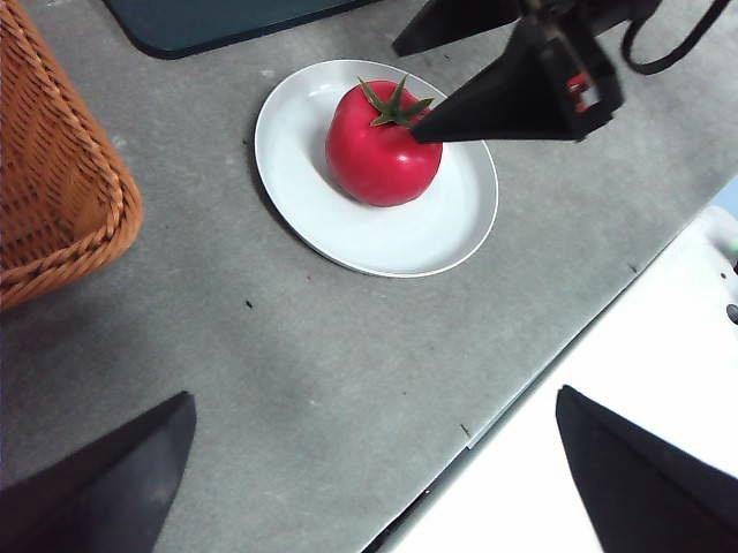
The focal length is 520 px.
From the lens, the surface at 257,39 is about 413 mm away.
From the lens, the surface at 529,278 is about 410 mm away.
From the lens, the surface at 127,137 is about 343 mm away.
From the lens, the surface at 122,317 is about 298 mm away.
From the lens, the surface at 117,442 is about 95 mm away.
